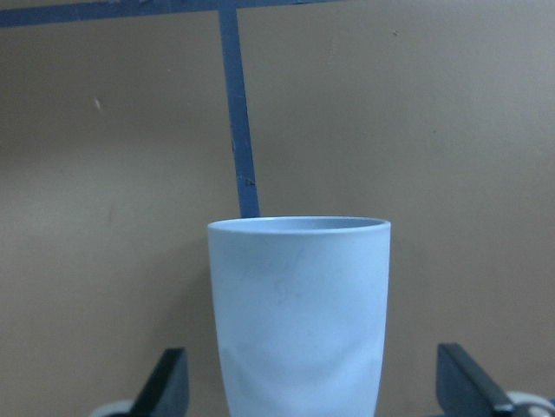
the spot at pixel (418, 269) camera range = 0.22 m
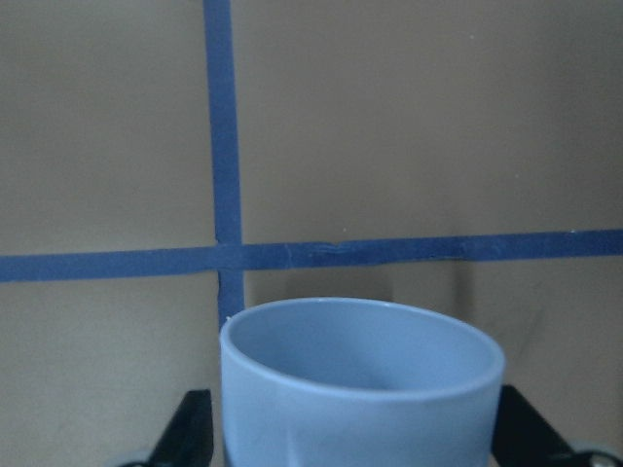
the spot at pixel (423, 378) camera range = 0.16 m
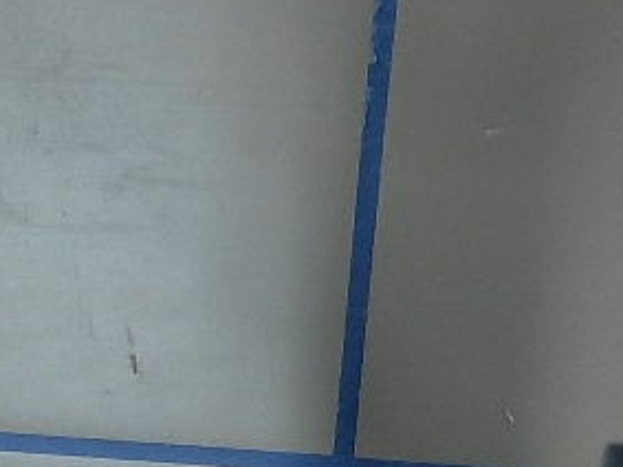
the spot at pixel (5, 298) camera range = 0.47 m
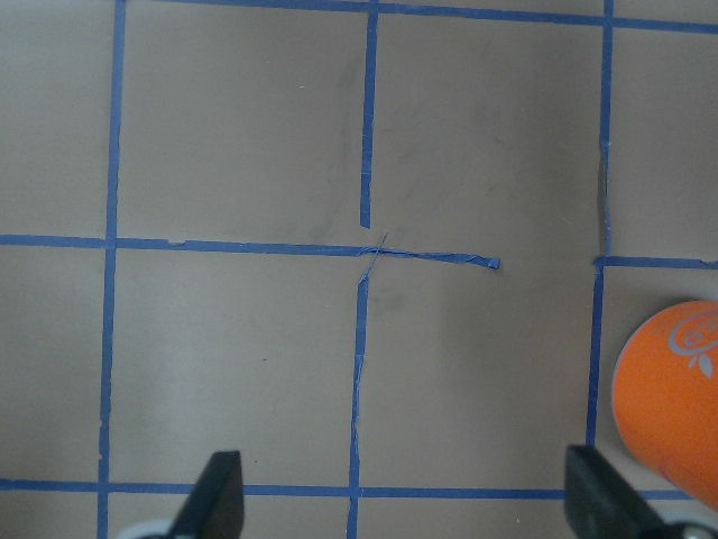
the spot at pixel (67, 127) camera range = 0.49 m
